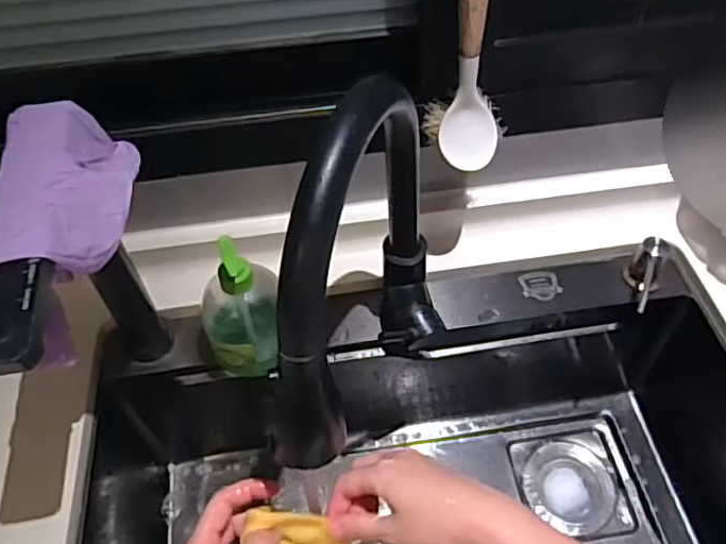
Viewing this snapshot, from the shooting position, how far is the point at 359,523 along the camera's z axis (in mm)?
494

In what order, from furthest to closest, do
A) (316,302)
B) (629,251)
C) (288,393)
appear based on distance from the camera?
(629,251) → (288,393) → (316,302)

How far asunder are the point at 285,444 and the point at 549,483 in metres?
0.529

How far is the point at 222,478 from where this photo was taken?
846 mm

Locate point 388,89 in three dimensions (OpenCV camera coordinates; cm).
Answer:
(1.7, -11.6, 39.3)

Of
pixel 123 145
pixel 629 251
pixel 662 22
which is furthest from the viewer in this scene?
pixel 629 251

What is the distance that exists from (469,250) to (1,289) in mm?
494

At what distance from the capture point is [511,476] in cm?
82.2

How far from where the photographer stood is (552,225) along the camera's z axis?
75.1cm

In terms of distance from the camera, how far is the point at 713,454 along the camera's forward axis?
87.5 cm

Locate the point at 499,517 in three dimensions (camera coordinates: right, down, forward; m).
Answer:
(0.092, 0.163, 0.445)

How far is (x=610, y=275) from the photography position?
0.732 m

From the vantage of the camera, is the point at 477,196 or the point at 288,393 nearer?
the point at 288,393

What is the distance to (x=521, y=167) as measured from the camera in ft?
2.833

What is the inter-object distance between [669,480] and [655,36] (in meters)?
0.545

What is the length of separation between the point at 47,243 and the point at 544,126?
52.6 centimetres

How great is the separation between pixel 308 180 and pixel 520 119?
439 millimetres

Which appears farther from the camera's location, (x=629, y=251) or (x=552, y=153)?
(x=552, y=153)

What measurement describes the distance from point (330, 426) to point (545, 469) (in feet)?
1.700

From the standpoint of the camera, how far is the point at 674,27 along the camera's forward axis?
579 millimetres

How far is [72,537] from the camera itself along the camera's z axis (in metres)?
0.571

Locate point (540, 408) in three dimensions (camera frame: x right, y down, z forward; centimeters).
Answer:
(24.0, 18.1, 87.8)

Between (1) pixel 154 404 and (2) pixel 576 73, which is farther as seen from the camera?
(1) pixel 154 404
